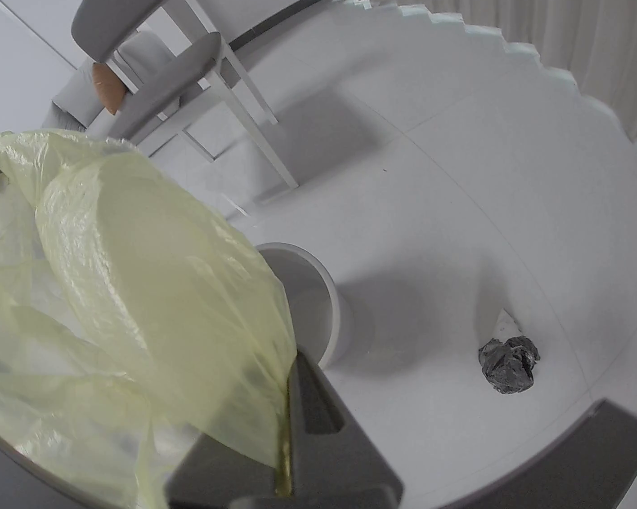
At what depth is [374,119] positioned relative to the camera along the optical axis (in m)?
0.682

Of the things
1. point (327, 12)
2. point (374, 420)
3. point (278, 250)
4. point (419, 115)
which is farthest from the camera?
point (327, 12)

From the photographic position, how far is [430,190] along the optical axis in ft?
1.816

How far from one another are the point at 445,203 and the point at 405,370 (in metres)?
0.384

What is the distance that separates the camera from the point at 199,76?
30.9 cm

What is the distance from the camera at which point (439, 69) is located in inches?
25.97

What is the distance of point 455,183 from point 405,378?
0.458 metres

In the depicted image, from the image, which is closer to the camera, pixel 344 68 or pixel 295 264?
pixel 295 264

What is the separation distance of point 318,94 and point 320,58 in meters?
0.333

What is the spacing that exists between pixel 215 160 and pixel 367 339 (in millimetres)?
917

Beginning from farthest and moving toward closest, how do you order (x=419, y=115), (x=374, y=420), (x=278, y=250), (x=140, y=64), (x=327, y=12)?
(x=327, y=12) > (x=140, y=64) > (x=419, y=115) > (x=374, y=420) > (x=278, y=250)

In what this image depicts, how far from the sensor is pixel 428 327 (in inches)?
18.22

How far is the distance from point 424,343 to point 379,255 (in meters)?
0.215

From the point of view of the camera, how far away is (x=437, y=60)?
675 mm

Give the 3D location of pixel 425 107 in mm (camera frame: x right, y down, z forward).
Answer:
(359, -452, 632)

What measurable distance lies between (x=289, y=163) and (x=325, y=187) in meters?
0.181

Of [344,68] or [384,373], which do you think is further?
[344,68]

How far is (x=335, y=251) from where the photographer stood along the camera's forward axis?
58.8cm

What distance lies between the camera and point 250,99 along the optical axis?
99.1cm

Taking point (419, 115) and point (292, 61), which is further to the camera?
point (292, 61)

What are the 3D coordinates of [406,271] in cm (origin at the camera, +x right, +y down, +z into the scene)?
(19.6, 4.0, 51.5)

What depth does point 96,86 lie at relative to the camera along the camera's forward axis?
637 millimetres

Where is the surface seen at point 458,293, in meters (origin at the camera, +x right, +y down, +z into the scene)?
(0.296, 0.086, 0.464)
